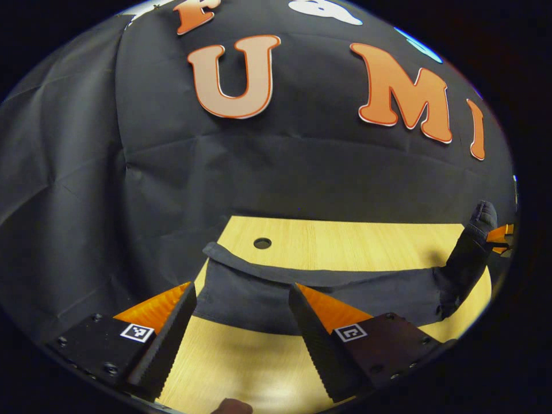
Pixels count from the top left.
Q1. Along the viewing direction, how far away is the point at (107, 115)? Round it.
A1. 0.33 m

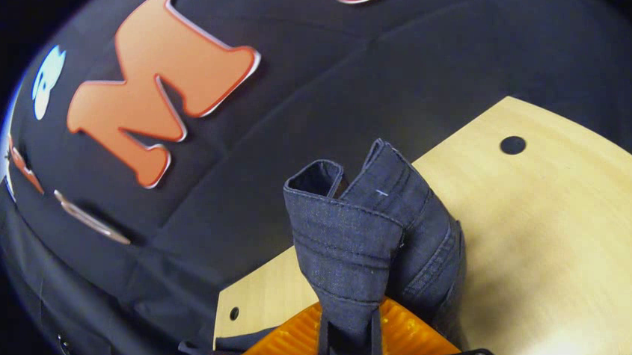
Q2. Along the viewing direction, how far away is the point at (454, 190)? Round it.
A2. 0.40 m

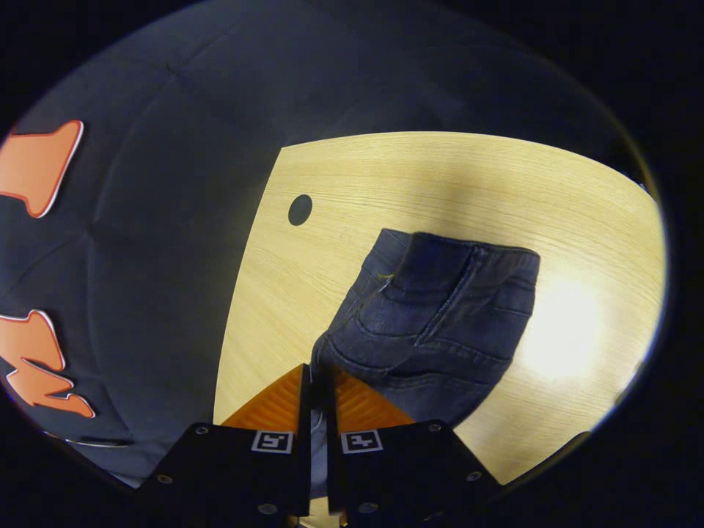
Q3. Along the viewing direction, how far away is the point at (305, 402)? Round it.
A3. 0.09 m

